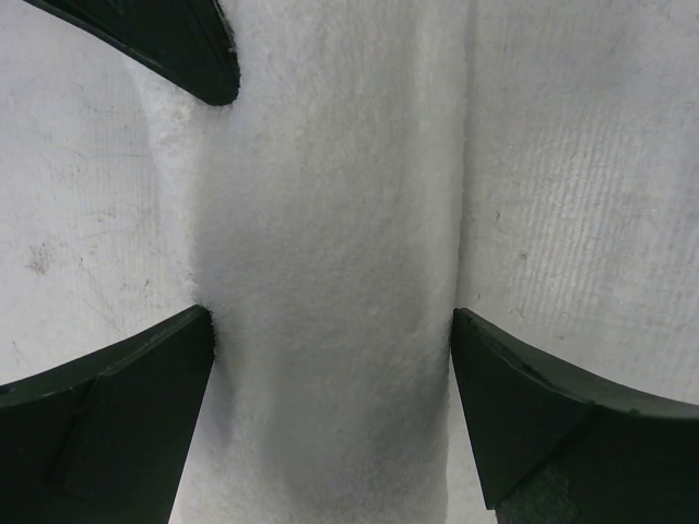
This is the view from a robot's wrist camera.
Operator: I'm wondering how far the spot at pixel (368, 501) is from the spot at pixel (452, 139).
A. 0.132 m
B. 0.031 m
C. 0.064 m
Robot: A.
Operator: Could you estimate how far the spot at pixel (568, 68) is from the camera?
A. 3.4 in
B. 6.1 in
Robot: B.
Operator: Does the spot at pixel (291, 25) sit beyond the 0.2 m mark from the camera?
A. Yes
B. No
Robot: B.
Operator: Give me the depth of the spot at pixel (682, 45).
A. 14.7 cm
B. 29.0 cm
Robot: A.
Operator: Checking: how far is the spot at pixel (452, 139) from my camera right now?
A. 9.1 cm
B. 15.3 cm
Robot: B.
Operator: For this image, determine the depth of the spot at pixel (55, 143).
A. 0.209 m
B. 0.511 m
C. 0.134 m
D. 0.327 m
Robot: A.
